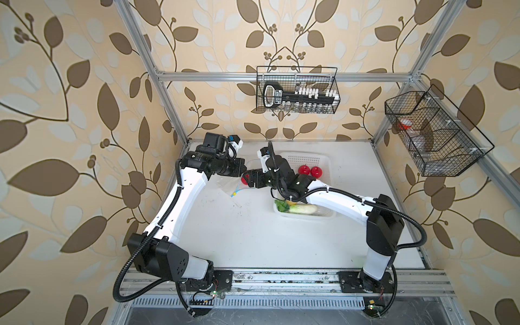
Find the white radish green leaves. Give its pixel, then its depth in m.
(282, 206), 0.876 m
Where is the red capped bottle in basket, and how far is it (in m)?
(406, 124), 0.816 m
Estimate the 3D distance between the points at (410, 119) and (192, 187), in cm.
95.0
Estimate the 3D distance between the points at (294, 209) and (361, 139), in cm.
69.2
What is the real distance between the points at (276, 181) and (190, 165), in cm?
26.1
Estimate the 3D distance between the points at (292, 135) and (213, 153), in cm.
74.1
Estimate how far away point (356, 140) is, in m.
1.251
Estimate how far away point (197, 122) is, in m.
1.163
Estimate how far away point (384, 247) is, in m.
0.466
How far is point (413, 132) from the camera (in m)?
0.827
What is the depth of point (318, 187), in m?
0.580
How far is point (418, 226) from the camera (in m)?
0.425
